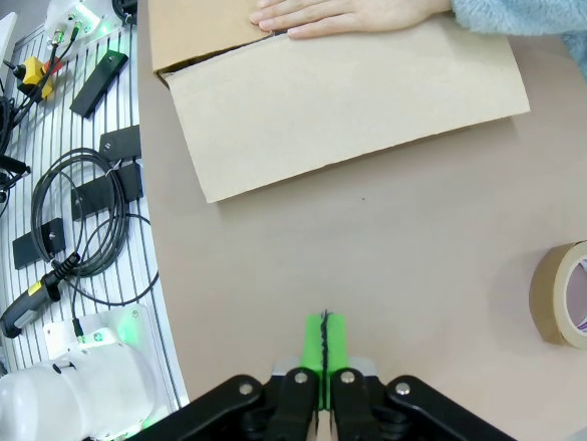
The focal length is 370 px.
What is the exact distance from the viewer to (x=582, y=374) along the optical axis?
0.959 ft

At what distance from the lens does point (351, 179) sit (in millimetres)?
374

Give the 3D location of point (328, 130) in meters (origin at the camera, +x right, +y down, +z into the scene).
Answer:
(0.030, -0.078, 0.309)

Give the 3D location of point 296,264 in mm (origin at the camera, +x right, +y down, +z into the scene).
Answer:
(3, 44, 366)

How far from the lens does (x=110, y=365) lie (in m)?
0.438

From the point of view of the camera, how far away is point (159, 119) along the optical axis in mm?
423

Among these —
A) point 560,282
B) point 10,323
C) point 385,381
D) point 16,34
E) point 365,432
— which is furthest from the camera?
point 16,34

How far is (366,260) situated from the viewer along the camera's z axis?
0.357 m

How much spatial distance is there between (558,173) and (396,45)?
9.30 inches

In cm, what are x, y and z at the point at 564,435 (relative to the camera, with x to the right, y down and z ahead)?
(31.7, 24.5, 28.2)

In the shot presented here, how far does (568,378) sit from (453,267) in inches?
7.86

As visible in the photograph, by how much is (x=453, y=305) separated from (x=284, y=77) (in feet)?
0.887

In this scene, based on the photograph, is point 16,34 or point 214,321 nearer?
point 214,321

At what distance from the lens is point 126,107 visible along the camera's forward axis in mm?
607

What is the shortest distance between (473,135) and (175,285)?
0.366 metres

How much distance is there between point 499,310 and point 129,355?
0.498m

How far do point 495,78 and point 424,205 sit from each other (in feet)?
0.486

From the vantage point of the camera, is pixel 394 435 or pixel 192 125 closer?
pixel 394 435

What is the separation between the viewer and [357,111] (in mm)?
305

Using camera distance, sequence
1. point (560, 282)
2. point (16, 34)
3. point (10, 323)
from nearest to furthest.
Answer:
point (560, 282) < point (10, 323) < point (16, 34)

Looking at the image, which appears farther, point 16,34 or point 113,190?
point 16,34

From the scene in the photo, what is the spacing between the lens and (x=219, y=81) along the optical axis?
0.307m

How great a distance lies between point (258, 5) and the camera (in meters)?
0.312
